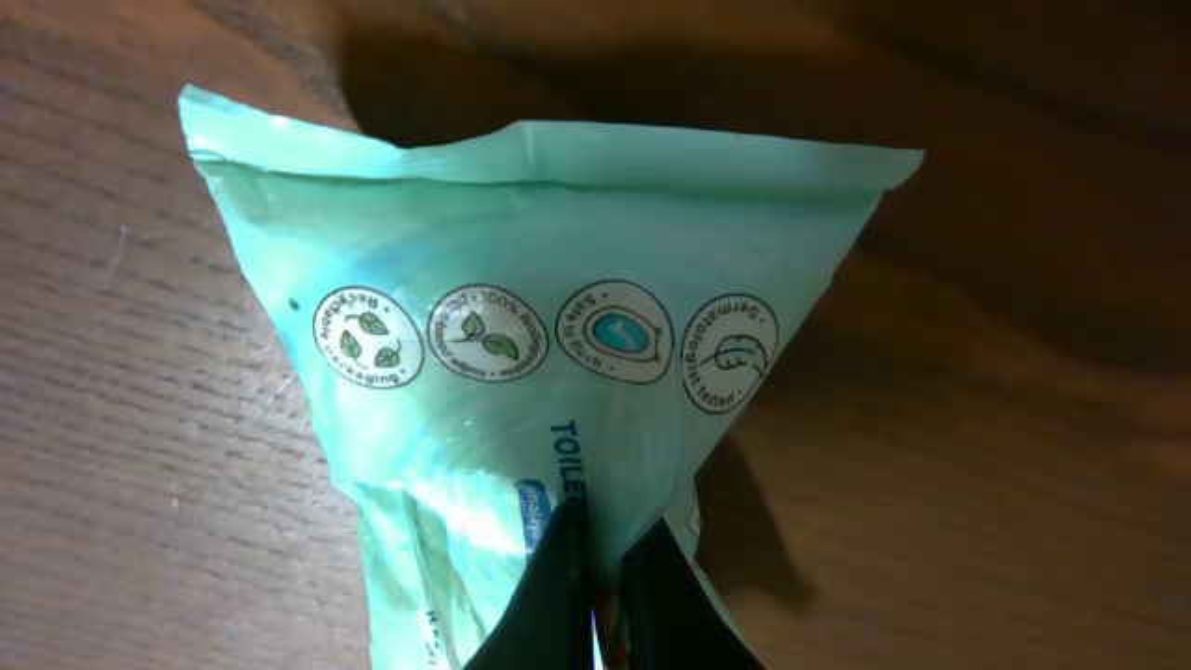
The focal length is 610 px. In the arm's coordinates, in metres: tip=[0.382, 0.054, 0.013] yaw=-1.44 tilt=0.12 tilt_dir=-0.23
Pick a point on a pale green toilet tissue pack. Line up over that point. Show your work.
Pale green toilet tissue pack: pixel (540, 285)
Where the gripper would land: (584, 468)
Gap right in the image ~ -0.008 m
Gap up in the image ~ 0.042 m
Image right, in the arm's axes = (cos(yaw), sin(yaw)) = (cos(-1.44), sin(-1.44)) = (0.130, -0.991)
Image up, in the arm's axes = (-sin(yaw), cos(yaw)) = (0.991, 0.130)
Move = gap right * image right + gap up * image up = -0.008 * (0.130, -0.991) + 0.042 * (0.991, 0.130) = (0.041, 0.013) m
Goal = tip + move = (0.382, 0.054) + (0.041, 0.013) = (0.423, 0.067) m
Length of the move = sqrt(0.041**2 + 0.013**2) = 0.043 m
Already lined up (within 0.02 m)? 0.043 >= 0.02, so no
